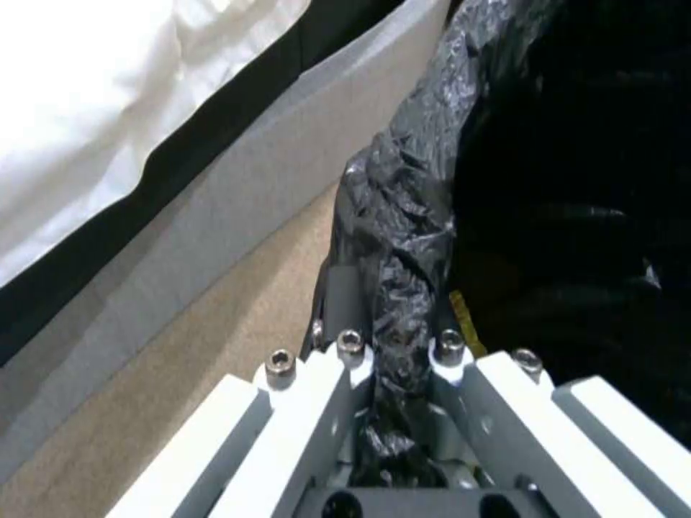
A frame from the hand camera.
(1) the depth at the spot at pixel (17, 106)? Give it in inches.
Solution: I'd say 8.5 inches.
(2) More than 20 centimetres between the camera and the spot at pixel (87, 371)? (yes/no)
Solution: yes
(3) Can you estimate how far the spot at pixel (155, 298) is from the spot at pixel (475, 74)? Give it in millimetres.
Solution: About 509 millimetres.
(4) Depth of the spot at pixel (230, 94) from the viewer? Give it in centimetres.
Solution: Looks like 44.5 centimetres.
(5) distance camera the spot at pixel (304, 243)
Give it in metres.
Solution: 0.648 metres or so.
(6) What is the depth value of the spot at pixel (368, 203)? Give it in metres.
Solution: Its depth is about 0.115 metres.
